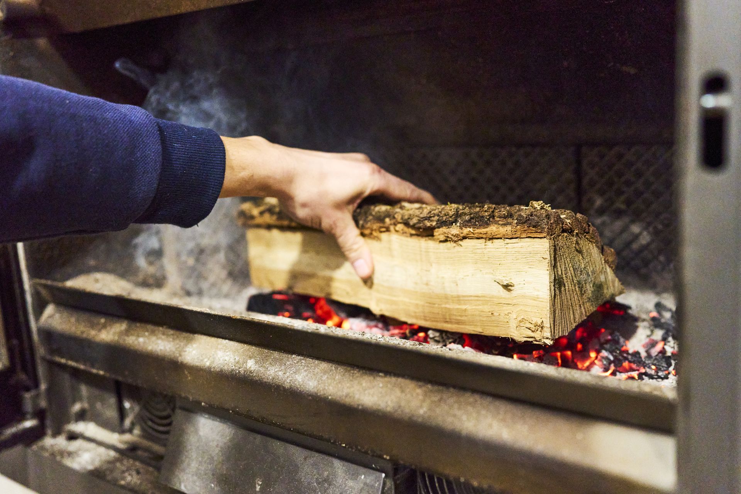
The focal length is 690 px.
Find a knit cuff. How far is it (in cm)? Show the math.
Location: (186, 175)
Endpoints: (175, 224), (198, 127)
Span in pixels = sqrt((198 - 175)**2 + (224 - 127)**2) = 100 px
Physical span ~ 8.3 cm
Depth = focal length * physical span / span in pixels = 690 * 8.3 / 100 = 57.3 cm
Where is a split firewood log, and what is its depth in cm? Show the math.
Location: (446, 266)
Endpoints: (247, 249), (621, 284)
Span in pixels = sqrt((621 - 247)**2 + (284 - 249)**2) = 376 px
Physical span ~ 34.3 cm
Depth = focal length * physical span / span in pixels = 690 * 34.3 / 376 = 62.9 cm
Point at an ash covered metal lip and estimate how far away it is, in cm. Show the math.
Location: (398, 360)
Endpoints: (38, 289), (674, 409)
Span in pixels = sqrt((674 - 38)**2 + (409 - 289)**2) = 647 px
Physical span ~ 48.1 cm
Depth = focal length * physical span / span in pixels = 690 * 48.1 / 647 = 51.3 cm
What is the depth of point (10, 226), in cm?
52.5
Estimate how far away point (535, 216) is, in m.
0.57
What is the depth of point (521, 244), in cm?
58.0
